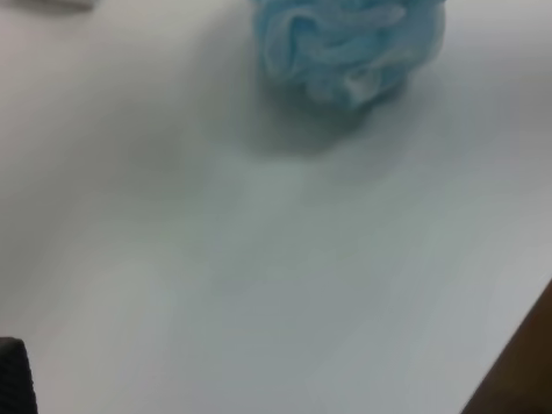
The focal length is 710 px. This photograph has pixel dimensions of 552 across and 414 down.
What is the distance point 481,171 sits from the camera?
1.429 ft

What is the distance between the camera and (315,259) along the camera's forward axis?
1.334 feet

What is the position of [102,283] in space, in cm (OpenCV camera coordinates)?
(-9.7, 4.3, 40.2)

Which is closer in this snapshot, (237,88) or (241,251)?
(241,251)

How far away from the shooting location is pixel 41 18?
0.506m

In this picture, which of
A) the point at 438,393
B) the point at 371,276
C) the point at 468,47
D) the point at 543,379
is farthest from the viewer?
the point at 543,379

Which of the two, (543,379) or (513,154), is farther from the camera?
(543,379)

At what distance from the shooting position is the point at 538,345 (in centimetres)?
118.0

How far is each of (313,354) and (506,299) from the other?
0.113m

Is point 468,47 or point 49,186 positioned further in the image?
point 468,47

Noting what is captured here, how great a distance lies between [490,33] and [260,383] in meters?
0.292

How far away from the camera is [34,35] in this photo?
49.8cm

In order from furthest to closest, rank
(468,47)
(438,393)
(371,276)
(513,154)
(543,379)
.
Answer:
(543,379) > (468,47) > (513,154) > (371,276) > (438,393)

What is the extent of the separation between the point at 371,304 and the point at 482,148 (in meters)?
0.130

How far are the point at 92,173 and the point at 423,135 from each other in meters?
0.208

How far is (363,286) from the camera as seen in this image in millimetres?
398

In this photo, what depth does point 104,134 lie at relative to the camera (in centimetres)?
45.5

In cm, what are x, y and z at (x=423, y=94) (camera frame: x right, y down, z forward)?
(9.7, -7.4, 46.7)

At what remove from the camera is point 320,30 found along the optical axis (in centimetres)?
40.3

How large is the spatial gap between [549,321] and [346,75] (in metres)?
0.939

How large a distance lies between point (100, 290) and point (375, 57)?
0.203 meters

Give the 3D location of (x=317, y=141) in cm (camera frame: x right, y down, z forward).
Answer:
(2.7, -4.2, 44.9)

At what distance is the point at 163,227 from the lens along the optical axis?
420 millimetres
